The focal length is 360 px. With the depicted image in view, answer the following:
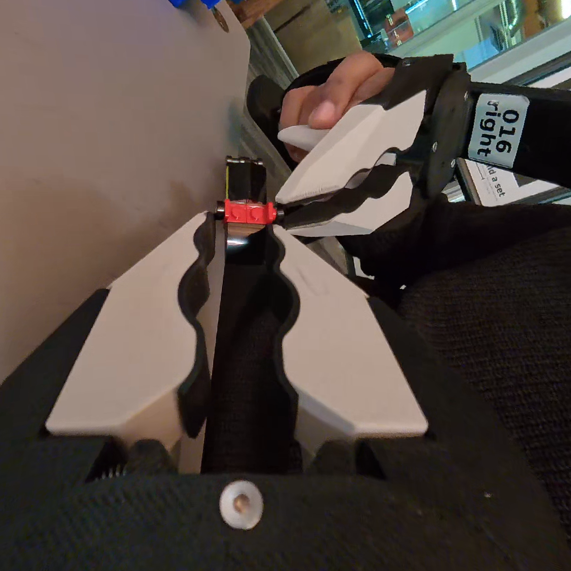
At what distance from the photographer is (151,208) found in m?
0.217

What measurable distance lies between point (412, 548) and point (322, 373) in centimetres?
3.1

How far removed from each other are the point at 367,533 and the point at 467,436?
27mm

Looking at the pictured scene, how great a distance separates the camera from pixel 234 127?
365mm

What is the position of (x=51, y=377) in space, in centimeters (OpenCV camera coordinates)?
(-4.7, 1.8, 6.9)

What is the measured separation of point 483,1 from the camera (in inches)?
127.90

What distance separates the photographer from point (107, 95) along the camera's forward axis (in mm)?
210

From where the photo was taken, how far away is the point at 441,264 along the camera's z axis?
386 millimetres

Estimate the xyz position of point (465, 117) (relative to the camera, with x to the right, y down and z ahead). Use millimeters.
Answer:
(108, -105, 230)

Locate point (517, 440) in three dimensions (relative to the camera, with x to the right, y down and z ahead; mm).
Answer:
(118, 79, 213)

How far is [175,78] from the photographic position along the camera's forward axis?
0.290 meters

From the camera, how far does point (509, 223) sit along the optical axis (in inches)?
14.15

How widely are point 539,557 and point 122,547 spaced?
55 mm

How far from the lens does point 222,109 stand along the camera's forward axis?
0.353 metres

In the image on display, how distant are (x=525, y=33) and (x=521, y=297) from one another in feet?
16.335

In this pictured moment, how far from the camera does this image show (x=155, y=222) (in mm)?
216

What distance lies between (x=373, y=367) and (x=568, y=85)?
0.866 m

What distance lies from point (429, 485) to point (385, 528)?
0.013 metres
